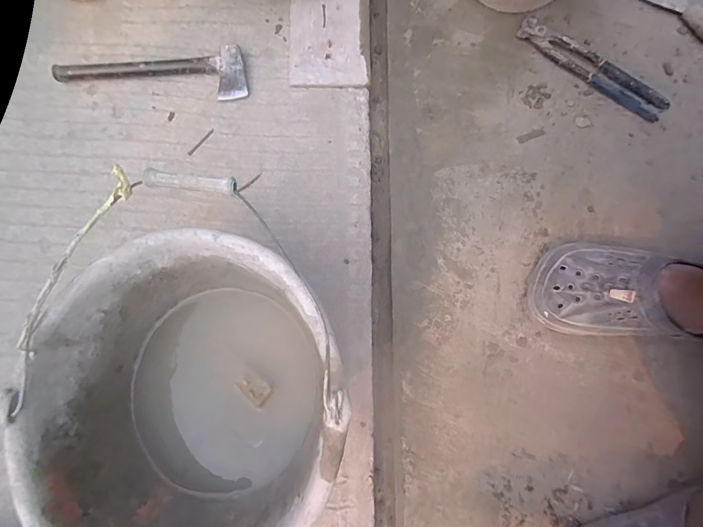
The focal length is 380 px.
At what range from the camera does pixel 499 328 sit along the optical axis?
48.3 centimetres

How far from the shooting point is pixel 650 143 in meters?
0.510

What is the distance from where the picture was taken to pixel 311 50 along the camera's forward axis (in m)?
0.563

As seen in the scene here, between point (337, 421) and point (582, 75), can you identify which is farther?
point (582, 75)

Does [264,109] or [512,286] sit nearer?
[512,286]

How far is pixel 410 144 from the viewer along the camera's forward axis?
541 millimetres

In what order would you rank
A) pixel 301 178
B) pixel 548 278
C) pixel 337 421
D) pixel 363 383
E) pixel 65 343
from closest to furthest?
1. pixel 337 421
2. pixel 65 343
3. pixel 548 278
4. pixel 363 383
5. pixel 301 178

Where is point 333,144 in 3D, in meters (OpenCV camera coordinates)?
(-0.026, -0.173, 0.549)

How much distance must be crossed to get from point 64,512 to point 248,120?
1.596 ft

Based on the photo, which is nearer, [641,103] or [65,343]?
[65,343]

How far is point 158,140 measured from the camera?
546 mm

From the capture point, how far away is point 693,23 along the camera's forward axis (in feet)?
1.722

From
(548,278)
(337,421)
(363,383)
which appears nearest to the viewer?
(337,421)

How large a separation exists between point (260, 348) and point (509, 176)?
0.399 m

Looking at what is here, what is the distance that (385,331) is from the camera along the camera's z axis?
53.1 cm

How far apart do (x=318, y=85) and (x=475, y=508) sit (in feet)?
1.968

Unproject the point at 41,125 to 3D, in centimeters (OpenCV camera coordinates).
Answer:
(-45.7, -20.3, 55.5)

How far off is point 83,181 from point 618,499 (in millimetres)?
800

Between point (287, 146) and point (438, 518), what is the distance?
52.1 cm

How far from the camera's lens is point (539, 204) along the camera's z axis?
0.507 metres

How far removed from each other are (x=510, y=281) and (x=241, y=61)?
0.492m

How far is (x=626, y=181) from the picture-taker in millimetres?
505

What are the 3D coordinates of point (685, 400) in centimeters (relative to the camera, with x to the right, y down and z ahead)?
(39.5, 16.2, 44.4)
